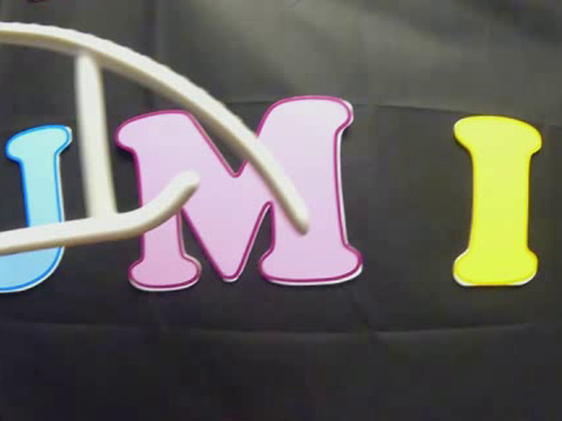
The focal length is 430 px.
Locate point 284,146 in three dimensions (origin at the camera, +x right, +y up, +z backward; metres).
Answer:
(0.007, 0.106, -0.601)

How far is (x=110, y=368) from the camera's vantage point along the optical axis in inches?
23.22

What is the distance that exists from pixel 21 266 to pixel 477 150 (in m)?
0.759

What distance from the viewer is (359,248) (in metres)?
0.592

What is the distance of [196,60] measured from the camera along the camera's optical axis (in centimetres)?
60.8

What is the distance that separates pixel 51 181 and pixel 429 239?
596 millimetres

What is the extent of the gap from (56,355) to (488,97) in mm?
863

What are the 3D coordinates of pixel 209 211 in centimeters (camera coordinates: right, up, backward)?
(-10.5, -0.1, -60.7)

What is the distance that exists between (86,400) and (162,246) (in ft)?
1.115

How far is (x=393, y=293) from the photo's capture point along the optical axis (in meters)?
0.588

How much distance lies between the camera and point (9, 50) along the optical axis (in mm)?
603

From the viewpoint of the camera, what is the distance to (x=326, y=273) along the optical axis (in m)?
0.593

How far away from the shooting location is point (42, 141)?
602mm

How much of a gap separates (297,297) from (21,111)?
1.911 feet

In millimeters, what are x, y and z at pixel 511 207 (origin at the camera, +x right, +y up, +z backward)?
(361, 20, -585)

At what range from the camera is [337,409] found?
1.907 feet

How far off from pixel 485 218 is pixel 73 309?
66.9cm

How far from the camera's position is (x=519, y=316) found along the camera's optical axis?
0.584m
